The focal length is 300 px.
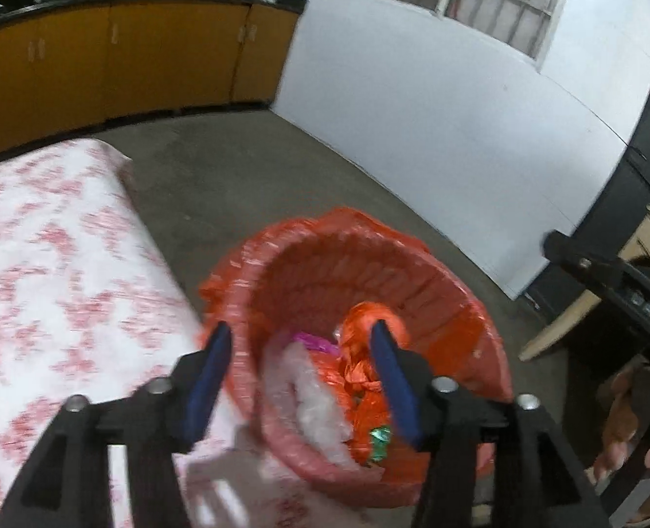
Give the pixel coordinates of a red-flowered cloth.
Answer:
(19, 287)

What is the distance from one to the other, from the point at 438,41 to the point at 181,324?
1508 millimetres

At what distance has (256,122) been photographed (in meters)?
1.691

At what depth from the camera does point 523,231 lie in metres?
1.126

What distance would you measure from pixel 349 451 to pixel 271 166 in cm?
133.4

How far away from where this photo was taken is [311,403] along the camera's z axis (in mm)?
246

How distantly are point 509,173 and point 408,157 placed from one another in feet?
1.711

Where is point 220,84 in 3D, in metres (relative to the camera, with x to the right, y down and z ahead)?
(-0.603, -1.068, 1.474)

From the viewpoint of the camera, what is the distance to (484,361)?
0.903 ft

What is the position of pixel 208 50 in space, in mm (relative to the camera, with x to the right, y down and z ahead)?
(-616, -1173, 1251)

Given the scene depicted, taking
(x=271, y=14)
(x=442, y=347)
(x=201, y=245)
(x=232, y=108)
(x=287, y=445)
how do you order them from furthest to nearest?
(x=232, y=108) → (x=271, y=14) → (x=201, y=245) → (x=442, y=347) → (x=287, y=445)

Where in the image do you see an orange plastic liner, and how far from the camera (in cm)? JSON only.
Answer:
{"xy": [353, 223], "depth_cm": 32.3}

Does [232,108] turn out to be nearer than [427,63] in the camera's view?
No

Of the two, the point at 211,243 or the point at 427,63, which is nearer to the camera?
the point at 211,243

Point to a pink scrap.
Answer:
(318,343)

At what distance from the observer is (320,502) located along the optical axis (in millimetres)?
134

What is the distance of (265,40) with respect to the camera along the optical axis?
1.429 meters

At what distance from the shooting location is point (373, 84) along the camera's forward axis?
135.9 centimetres

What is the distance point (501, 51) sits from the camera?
0.881 m

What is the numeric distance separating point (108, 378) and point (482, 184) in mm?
1419
